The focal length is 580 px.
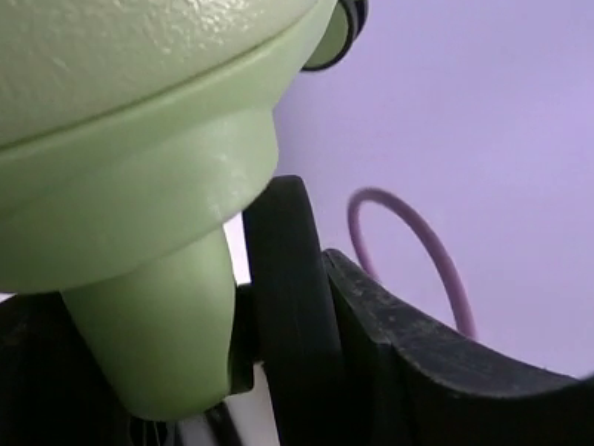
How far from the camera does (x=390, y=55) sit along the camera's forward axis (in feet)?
2.38

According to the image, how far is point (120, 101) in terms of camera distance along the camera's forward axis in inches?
2.34

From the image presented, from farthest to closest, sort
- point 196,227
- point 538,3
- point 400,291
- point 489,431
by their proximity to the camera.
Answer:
point 400,291, point 538,3, point 196,227, point 489,431

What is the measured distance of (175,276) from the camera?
0.08 meters

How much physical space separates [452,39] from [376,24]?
0.09m

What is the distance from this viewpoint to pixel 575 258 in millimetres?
700

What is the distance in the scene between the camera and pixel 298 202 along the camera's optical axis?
0.11 m

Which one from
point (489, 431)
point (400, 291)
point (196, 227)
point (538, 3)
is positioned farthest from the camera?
point (400, 291)

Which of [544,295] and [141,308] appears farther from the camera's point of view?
[544,295]

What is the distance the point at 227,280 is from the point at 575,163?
673 millimetres

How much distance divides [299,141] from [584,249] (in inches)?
14.35

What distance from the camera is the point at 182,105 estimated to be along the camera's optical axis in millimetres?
65

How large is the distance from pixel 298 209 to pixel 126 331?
4.2cm

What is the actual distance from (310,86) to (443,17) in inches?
7.23

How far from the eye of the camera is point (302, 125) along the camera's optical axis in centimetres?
78.5

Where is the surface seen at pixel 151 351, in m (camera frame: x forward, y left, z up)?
(0.089, 0.023, -0.020)

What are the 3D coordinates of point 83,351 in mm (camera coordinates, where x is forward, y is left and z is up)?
(100, 38, -23)

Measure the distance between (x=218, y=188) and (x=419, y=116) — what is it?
0.69m

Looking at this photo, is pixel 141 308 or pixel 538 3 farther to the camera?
pixel 538 3

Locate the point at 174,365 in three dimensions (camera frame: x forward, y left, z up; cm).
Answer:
(9.1, 2.0, -2.2)

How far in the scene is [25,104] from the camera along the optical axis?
5.5 cm

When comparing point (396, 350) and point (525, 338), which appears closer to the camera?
point (396, 350)

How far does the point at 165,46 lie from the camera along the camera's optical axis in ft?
0.19
